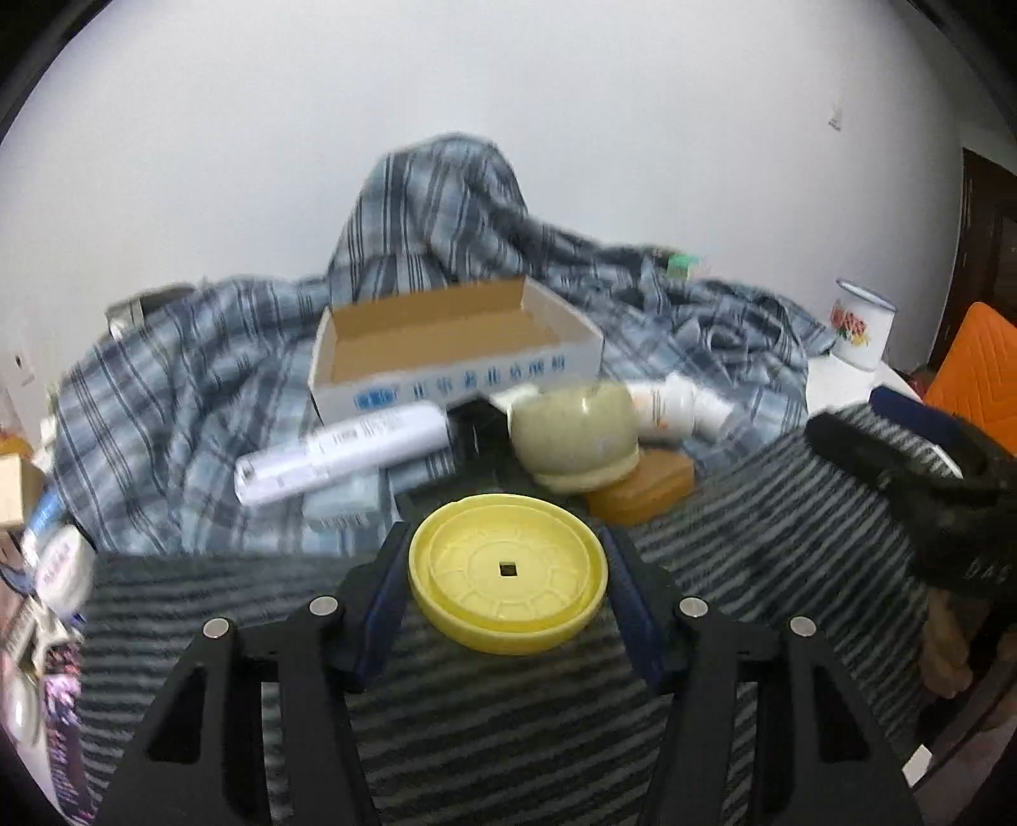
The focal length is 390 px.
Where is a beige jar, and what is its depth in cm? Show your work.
Position in the image: (576, 439)
Opposite edges: (567, 387), (586, 493)
Apparent size = √((586 - 567)² + (493 - 387)²) = 108 px
True size ≈ 5.8 cm
Distance = focal length · true size / apparent size = 390 · 5.8 / 108 = 20.9 cm
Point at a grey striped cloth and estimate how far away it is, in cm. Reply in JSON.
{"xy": [509, 731], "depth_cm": 9.9}
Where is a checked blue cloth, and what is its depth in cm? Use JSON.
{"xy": [185, 356], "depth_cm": 31.8}
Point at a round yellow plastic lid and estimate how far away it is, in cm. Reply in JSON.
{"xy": [507, 575], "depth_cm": 10.0}
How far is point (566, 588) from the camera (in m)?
0.097
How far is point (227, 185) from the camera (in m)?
0.385
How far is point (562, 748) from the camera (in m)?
0.093
